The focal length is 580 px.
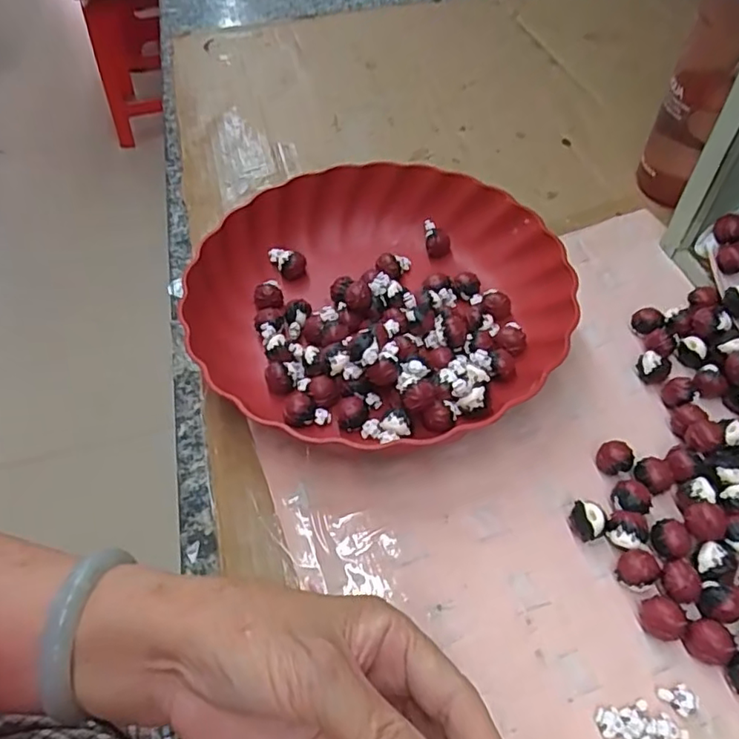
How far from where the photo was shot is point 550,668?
0.908 ft

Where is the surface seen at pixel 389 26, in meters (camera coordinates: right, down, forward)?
(0.026, -0.442, 0.750)

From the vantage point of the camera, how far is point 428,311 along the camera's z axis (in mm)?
383

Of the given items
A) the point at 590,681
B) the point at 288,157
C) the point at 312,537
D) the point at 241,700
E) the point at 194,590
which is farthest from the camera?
the point at 288,157

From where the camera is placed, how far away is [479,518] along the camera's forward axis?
12.75 inches

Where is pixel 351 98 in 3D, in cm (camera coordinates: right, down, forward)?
(-1.9, -28.5, 61.1)

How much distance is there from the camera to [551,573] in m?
0.31

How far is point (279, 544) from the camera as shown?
320mm

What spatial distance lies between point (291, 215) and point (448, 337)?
163 millimetres

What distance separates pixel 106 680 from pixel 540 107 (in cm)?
60.3

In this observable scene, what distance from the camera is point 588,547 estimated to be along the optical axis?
313 millimetres

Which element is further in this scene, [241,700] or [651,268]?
[651,268]

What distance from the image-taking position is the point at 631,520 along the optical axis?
302 millimetres

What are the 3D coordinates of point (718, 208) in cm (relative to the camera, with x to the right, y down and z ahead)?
(24.6, -11.4, 41.0)

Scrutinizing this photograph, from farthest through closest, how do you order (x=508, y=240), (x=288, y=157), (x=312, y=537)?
(x=288, y=157) > (x=508, y=240) > (x=312, y=537)

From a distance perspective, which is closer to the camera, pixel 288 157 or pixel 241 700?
pixel 241 700

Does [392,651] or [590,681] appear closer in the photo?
[392,651]

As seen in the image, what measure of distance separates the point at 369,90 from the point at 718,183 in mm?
367

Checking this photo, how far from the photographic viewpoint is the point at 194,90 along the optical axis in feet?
2.12

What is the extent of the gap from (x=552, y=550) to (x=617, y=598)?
1.49 inches

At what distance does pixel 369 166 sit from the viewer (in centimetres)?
45.6

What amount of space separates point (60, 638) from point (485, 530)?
0.21 m

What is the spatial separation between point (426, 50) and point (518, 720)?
0.68m
